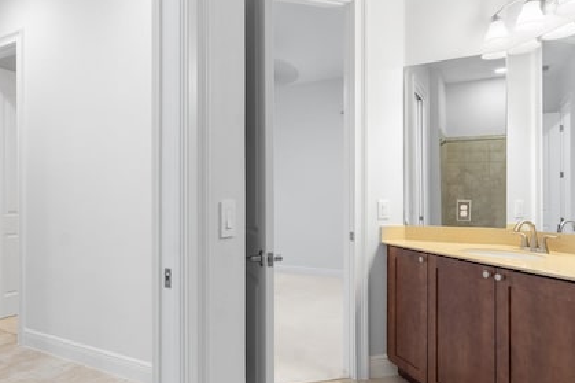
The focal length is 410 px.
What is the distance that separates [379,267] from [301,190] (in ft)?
13.5

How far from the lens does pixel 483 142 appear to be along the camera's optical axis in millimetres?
2572

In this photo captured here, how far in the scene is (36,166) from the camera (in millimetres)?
3130

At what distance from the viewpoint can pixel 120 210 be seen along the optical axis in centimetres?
264

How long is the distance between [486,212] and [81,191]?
2699 mm

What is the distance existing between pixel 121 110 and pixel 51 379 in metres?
1.80

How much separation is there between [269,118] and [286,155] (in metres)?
5.29

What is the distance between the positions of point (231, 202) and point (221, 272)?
0.23m

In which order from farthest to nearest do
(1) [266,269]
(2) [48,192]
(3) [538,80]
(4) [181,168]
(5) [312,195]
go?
(5) [312,195]
(2) [48,192]
(3) [538,80]
(1) [266,269]
(4) [181,168]

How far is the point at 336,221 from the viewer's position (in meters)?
6.31

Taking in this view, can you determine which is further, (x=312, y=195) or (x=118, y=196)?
(x=312, y=195)

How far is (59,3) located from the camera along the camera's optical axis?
303 cm

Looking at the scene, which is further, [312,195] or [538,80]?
[312,195]

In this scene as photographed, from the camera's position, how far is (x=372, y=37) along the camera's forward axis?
268 cm

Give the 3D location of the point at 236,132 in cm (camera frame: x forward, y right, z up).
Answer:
(139, -17, 20)

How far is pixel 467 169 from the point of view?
260 centimetres

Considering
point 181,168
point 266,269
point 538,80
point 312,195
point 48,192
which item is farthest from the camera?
point 312,195

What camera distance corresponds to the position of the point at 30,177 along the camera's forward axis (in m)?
3.15

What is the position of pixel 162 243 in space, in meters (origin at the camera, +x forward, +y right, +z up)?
(1.18, -0.37, -0.16)

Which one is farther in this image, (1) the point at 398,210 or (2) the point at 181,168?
(1) the point at 398,210

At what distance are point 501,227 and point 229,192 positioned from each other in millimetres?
1851

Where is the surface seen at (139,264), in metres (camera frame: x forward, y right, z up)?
(2.53, -0.95, -0.47)

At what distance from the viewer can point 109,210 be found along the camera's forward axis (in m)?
2.70
